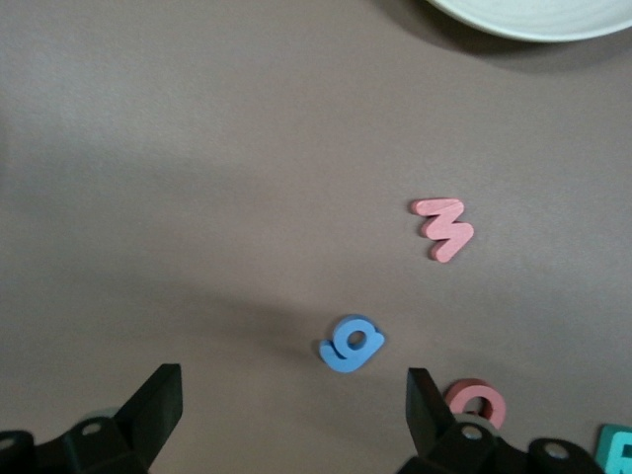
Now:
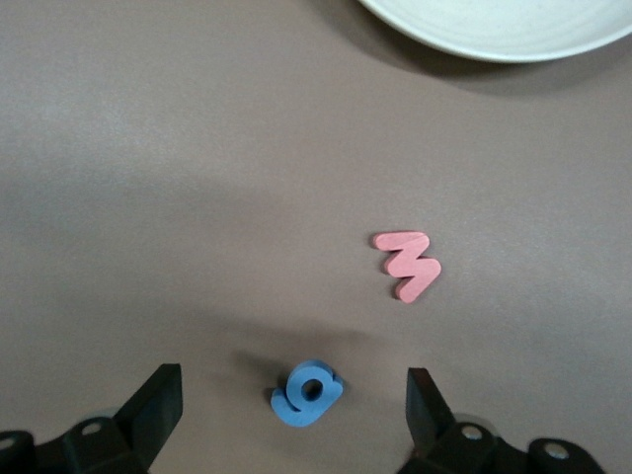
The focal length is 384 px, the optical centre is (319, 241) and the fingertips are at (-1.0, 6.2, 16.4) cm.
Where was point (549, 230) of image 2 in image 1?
[571, 198]
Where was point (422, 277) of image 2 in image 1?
[456, 240]
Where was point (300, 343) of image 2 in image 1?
[344, 299]
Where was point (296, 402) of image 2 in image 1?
[342, 351]
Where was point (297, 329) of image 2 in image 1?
[342, 287]
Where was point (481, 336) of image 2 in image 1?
[506, 293]
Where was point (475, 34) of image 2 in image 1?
[511, 14]
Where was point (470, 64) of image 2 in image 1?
[505, 43]
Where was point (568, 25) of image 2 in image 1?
[596, 6]
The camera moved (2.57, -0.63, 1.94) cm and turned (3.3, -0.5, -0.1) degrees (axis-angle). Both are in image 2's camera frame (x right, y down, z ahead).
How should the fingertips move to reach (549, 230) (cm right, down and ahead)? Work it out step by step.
In image 1: (571, 198)
Lens distortion: small
Corrected for the turn = (571, 198) rotated by (-3.3, 0.5, 0.1) degrees = (575, 221)
Shift in x = 575 - 549 = 26 px
Pixels from centre = 575 - 319 = 256 px
Depth = (focal length · move right - pixels from centre · move ahead) / shift = (384 · 2.57 - 256 · 1.94) / 26 = (986.88 - 496.64) / 26 = 490.24 / 26 = 18.9 cm
Right of the camera = (x - centre x) · depth / focal length = (549 - 319) · 18.9 / 384 = 11.3 cm
Down from the camera = (y - centre y) · depth / focal length = (230 - 241) · 18.9 / 384 = -0.5 cm
From the fingertips = (right, down, depth) - fingertips = (11.3, -0.5, 18.9) - (-1.0, 6.2, 16.4) = (12.3, -6.7, 2.5) cm
If I closed now, would that point be between the fingertips? no
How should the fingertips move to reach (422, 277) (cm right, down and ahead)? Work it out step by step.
In image 1: (456, 240)
Lens distortion: small
Corrected for the turn = (456, 240) rotated by (-3.3, 0.5, 0.1) degrees = (460, 262)
Shift in x = 460 - 422 = 38 px
Pixels from centre = 460 - 319 = 141 px
Depth = (focal length · move right - pixels from centre · move ahead) / shift = (384 · 2.57 - 141 · 1.94) / 38 = (986.88 - 273.54) / 38 = 713.34 / 38 = 18.8 cm
Right of the camera = (x - centre x) · depth / focal length = (422 - 319) · 18.8 / 384 = 5.0 cm
Down from the camera = (y - centre y) · depth / focal length = (277 - 241) · 18.8 / 384 = 1.8 cm
From the fingertips = (right, down, depth) - fingertips = (5.0, 1.8, 18.8) - (-1.0, 6.2, 16.4) = (6.0, -4.4, 2.4) cm
If I closed now, would that point be between the fingertips? no
